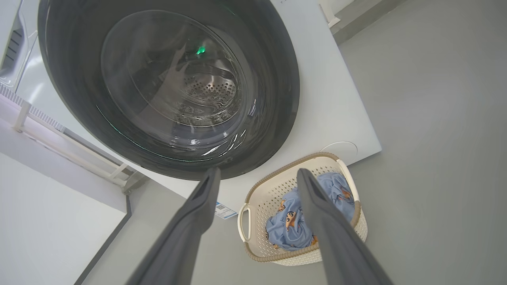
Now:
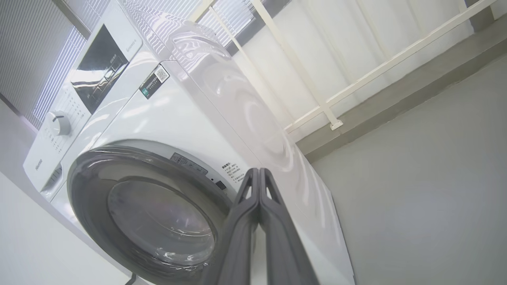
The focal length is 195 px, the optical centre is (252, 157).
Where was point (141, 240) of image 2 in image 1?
[136, 124]
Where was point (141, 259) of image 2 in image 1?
[140, 147]
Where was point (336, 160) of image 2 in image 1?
hidden
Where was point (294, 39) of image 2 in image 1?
out of view
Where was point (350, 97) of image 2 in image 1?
out of view
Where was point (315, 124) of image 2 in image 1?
hidden
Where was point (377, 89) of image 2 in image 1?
out of view
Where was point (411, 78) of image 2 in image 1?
out of view
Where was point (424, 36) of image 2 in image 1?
out of view
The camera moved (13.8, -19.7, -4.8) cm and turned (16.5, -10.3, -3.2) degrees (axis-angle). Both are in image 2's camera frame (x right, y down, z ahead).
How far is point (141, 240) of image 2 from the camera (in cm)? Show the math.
Same point in image 1: (136, 124)
Lens distortion: small
Corrected for the turn = (136, 124) rotated by (-16.5, 10.3, 3.2) degrees = (181, 176)
Disparity in y = 176 − 240 = -64 px
Pixels from centre = 176 − 157 = 19 px
Depth = (focal length × move down − pixels from centre × move ahead) / disparity = (195 × (-19.7) − 19 × (-4.8)) / (-64) = (-3841.5 − (-91.2)) / (-64) = -3750.3 / (-64) = 58.6 cm
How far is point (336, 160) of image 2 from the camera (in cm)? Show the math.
Same point in image 1: hidden, so can't triangulate
Depth ≈ 109.9 cm
